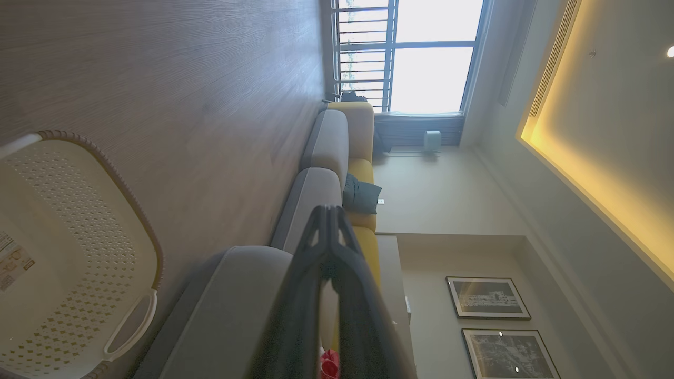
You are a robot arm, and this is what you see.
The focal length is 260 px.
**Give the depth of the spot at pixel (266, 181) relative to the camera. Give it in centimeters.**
It's roughly 136 cm from the lens.

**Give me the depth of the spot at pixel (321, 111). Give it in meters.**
About 2.76 m.

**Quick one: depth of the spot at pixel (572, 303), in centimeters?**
Estimated at 181 cm.

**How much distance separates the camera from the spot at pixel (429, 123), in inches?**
Approximately 141 in.

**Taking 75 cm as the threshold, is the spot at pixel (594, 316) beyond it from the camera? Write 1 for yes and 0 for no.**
1

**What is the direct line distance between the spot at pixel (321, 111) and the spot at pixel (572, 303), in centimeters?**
Around 269 cm.

